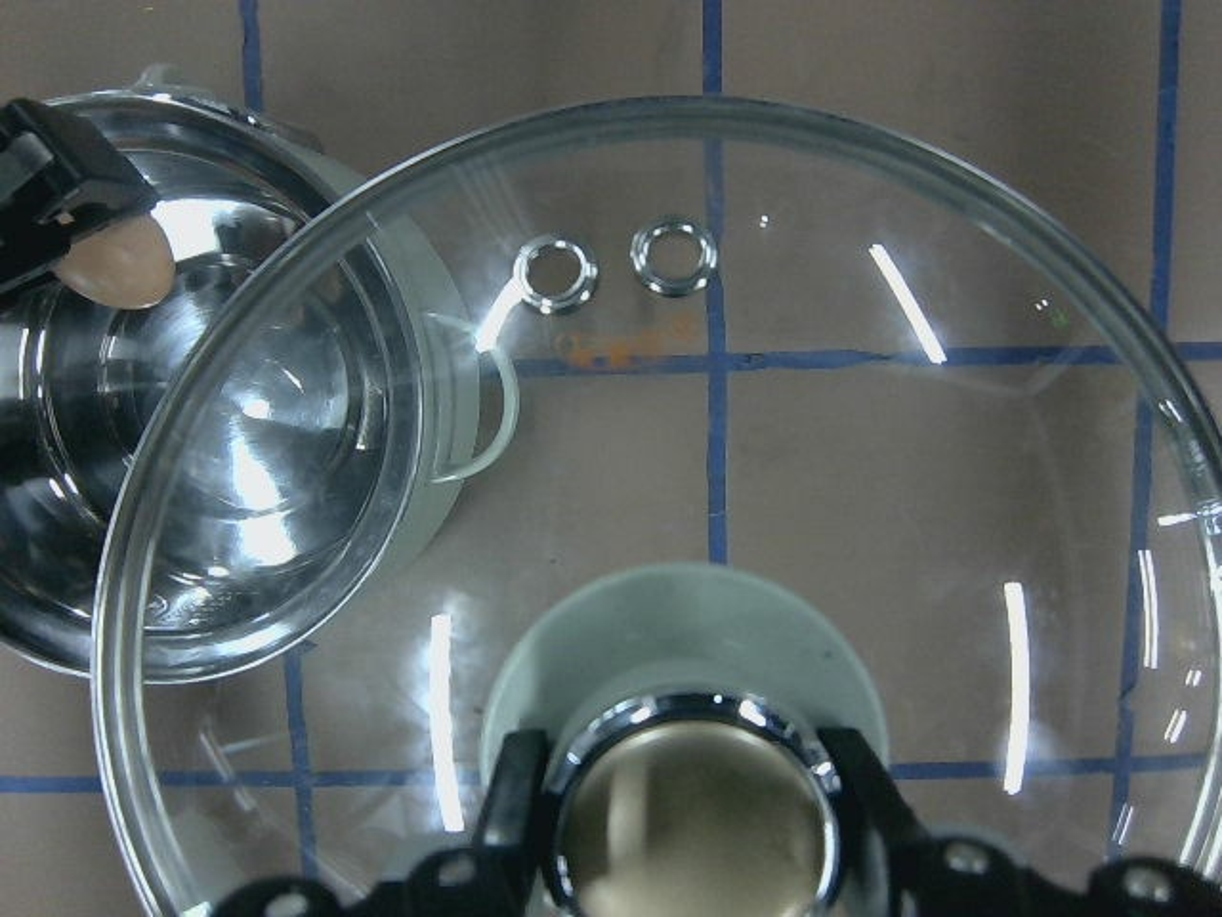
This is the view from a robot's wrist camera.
what's the camera-frame offset from the lid near column 816, row 363 to the tan egg near column 121, row 266 (left/right, up/down, forward/back)? Use centimeters. A rough figure will do. Use signs: + is left and up and forward. (28, 2, -18)
Would the tan egg be too wide to fit between fingers spread 5.7 cm apart? Reply YES or NO. NO.
